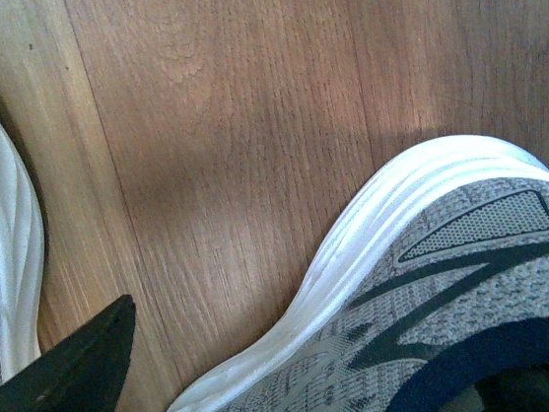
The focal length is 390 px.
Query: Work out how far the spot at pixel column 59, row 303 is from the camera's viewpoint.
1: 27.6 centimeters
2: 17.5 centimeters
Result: 2
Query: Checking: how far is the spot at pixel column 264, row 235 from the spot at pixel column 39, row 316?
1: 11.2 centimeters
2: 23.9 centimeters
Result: 1
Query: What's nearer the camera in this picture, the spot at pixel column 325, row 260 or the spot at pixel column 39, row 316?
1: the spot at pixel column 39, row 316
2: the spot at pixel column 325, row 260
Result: 2
